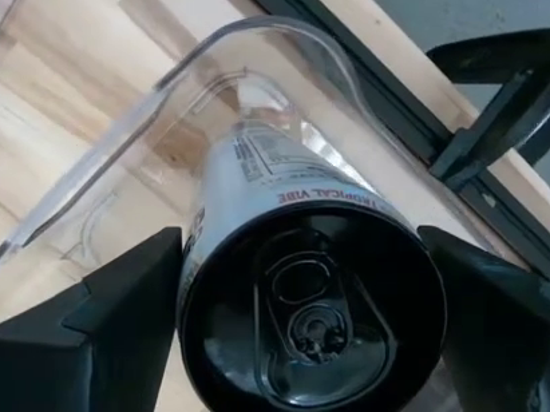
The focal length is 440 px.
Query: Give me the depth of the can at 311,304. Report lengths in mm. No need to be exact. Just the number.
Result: 84
